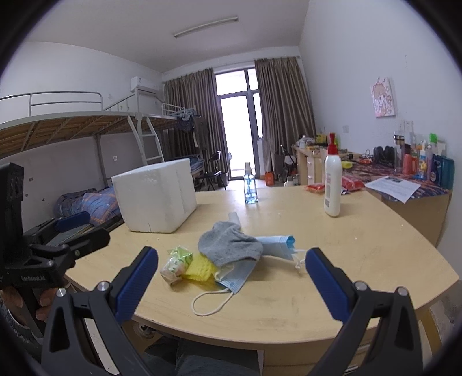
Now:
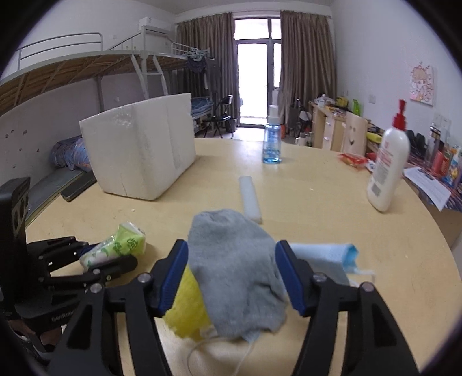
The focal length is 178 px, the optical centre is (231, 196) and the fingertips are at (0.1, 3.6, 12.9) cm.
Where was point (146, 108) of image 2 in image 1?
[165, 171]
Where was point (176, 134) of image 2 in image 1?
[184, 188]
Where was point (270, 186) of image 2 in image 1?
[250, 217]
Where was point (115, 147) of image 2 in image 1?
[143, 197]
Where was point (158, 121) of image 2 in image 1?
[172, 179]
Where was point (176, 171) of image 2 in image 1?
[185, 215]
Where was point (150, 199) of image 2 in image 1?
[169, 232]
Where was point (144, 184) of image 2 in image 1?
[166, 221]
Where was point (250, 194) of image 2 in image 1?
[235, 221]
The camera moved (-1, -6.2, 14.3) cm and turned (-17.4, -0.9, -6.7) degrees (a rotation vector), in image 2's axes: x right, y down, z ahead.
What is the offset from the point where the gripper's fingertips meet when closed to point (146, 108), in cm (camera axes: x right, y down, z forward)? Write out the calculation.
Same point in image 1: (165, 171)
Lens distortion: too large to triangulate
Depth: about 21.1 cm
Right of the camera: about -12.1 cm
Down from the camera: about -12.6 cm
From the fingertips = (right, down, depth) - fingertips = (-12.1, -12.6, 21.1) - (0.1, 3.6, 12.9) = (-12.2, -16.2, 8.2) cm
Would the fingertips close on that exact spot? no
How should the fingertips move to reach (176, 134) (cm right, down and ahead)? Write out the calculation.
Same point in image 1: (184, 188)
Lens distortion: too large to triangulate
Depth: about 30.6 cm
Right of the camera: about -10.2 cm
Down from the camera: about -11.7 cm
From the fingertips = (right, down, depth) - fingertips = (-10.2, -11.7, 30.6) - (0.1, 3.6, 12.9) = (-10.3, -15.3, 17.7) cm
Would the fingertips close on that exact spot? no
